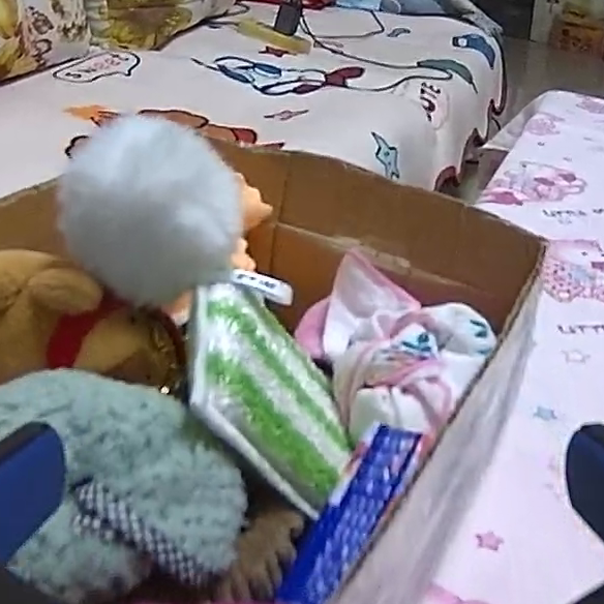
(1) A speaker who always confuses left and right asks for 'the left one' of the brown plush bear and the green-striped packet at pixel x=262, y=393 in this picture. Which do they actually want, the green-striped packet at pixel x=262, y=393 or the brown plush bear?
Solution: The green-striped packet
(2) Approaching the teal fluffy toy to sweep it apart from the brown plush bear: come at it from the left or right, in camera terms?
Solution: Left
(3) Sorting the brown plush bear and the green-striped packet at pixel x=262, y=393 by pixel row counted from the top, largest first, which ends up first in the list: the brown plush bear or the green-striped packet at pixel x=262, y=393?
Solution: The green-striped packet
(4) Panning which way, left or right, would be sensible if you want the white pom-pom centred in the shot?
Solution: Left
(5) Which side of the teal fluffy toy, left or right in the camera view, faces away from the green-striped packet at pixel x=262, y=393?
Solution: Left
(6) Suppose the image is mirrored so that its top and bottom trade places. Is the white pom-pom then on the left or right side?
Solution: Left
